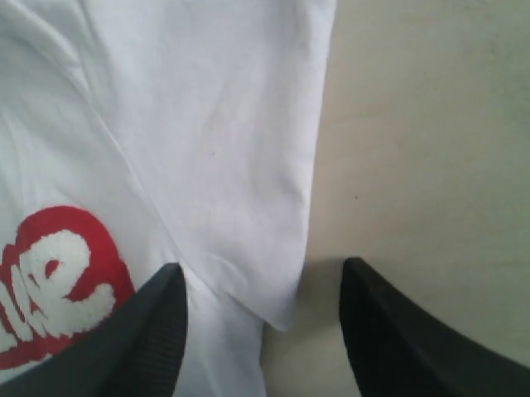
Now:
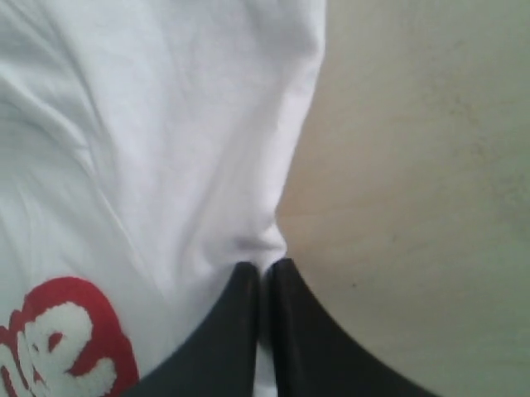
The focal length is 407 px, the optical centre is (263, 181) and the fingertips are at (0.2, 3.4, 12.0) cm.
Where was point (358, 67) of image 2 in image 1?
out of view
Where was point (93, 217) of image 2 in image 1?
[89, 140]
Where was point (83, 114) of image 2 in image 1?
[77, 25]
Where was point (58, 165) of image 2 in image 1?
[49, 86]
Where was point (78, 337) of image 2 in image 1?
[75, 263]
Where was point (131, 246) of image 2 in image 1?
[129, 168]
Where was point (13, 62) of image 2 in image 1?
out of view
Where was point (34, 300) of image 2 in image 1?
[28, 229]
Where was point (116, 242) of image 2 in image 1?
[113, 166]
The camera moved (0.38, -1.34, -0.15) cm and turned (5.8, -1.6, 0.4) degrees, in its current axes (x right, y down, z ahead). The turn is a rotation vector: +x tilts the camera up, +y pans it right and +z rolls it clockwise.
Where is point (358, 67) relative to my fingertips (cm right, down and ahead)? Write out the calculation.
Match in image 1: out of view, so can't triangulate
Depth by eye ≈ 10.5 cm
Right of the camera = (x - centre x) * depth / focal length = (358 - 263) * 10.5 / 407 = 2.5 cm
Down from the camera = (y - centre y) * depth / focal length = (67 - 181) * 10.5 / 407 = -2.9 cm
From the fingertips = (right, down, depth) - fingertips = (2.5, -2.9, 10.5) - (0.2, 3.4, 12.0) = (2.3, -6.3, -1.5) cm
Between the fingers? no
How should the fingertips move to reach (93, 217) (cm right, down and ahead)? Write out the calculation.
Match in image 1: (89, 140)
Lens distortion: small
With the camera's turn undone = (89, 140) rotated by (-5.8, 1.6, -0.4) degrees = (103, 183)
Shift in y = 183 - 217 = -34 px
Pixels from centre = 183 - 181 = 2 px
Depth = (focal length * move down - pixels from centre * move ahead) / shift = (407 * (-1.34) - 2 * (-0.15)) / (-34) = (-545.38 - (-0.3)) / (-34) = -545.08 / (-34) = 16.0 cm
Right of the camera = (x - centre x) * depth / focal length = (93 - 263) * 16.0 / 407 = -6.7 cm
Down from the camera = (y - centre y) * depth / focal length = (217 - 181) * 16.0 / 407 = 1.4 cm
From the fingertips = (right, down, depth) - fingertips = (-6.7, 1.4, 16.0) - (0.2, 3.4, 12.0) = (-6.9, -2.0, 4.0) cm
Between the fingers? no
